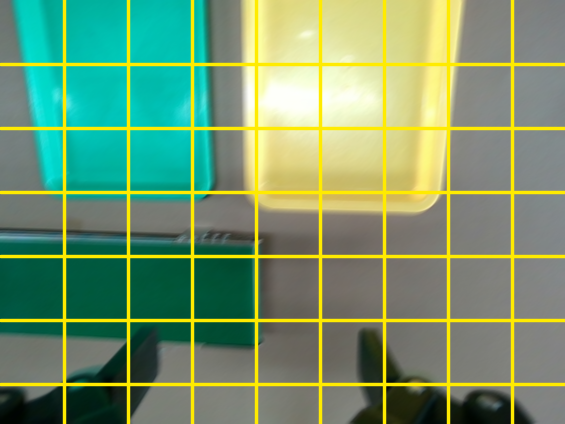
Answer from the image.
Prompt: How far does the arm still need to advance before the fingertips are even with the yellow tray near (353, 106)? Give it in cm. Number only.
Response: 31.9

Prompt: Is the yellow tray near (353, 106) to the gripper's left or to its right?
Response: right

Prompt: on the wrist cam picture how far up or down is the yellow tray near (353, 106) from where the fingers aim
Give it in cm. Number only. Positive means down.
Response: -16.9

